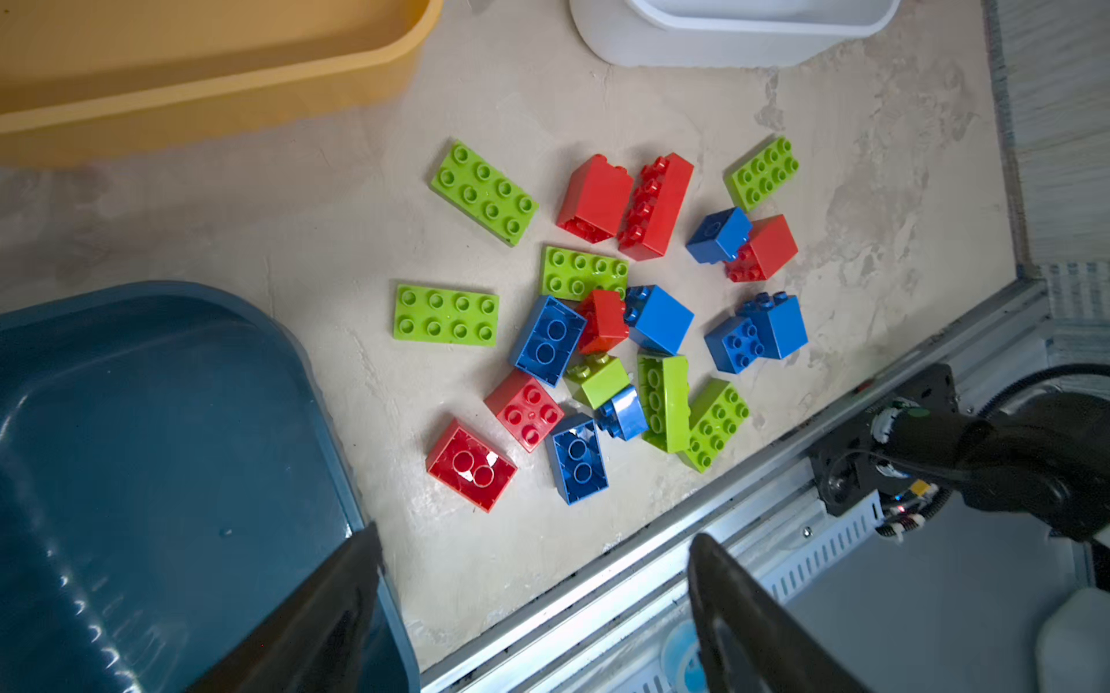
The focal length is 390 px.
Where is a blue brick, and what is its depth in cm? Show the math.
Position in the image: (549, 338)
Edges: (531, 374), (565, 305)
Apparent size = sqrt((565 - 531)^2 + (374 - 305)^2) = 77 px
True size: about 4.8 cm
Distance = focal length * true size / apparent size = 390 * 4.8 / 77 = 24.3 cm
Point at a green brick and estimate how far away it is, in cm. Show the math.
Position in the image: (468, 181)
Edges: (469, 215), (500, 173)
Apparent size = sqrt((500 - 469)^2 + (215 - 173)^2) = 52 px
True size: about 3.2 cm
Distance = focal length * true size / apparent size = 390 * 3.2 / 52 = 24.0 cm
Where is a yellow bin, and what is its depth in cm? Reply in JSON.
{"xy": [121, 75], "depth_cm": 19.4}
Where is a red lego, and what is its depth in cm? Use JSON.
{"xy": [464, 463], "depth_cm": 24.3}
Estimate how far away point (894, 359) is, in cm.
39.0
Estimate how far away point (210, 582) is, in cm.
21.4
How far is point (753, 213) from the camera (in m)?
0.332
